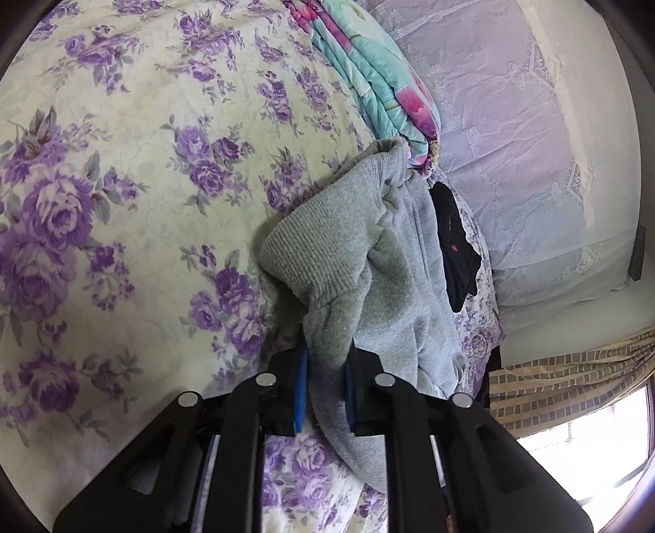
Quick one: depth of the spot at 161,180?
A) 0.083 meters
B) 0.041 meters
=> A)
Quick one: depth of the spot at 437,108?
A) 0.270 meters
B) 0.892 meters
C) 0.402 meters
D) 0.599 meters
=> D)
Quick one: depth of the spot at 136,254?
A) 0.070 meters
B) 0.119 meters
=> A)
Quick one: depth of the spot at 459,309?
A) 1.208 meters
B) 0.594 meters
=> B)
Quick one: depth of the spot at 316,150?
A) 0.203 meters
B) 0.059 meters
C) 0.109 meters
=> A)
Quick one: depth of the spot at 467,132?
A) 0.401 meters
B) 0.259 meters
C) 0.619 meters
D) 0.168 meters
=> C)
